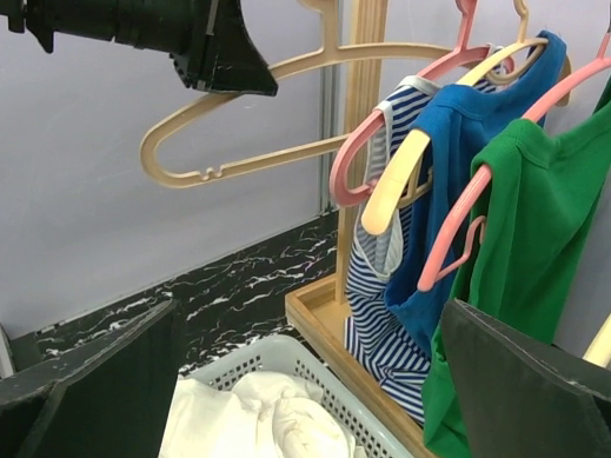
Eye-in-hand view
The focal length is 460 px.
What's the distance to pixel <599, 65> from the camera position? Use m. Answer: About 0.365 m.
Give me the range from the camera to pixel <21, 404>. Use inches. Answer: It's roughly 2.7 in from the lens.
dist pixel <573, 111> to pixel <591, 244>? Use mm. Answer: I get 193 mm.
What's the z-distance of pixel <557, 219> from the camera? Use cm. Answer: Approximately 39.0 cm.
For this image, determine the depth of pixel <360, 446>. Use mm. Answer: The camera is 524 mm from pixel <360, 446>.
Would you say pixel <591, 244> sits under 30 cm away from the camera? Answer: No.
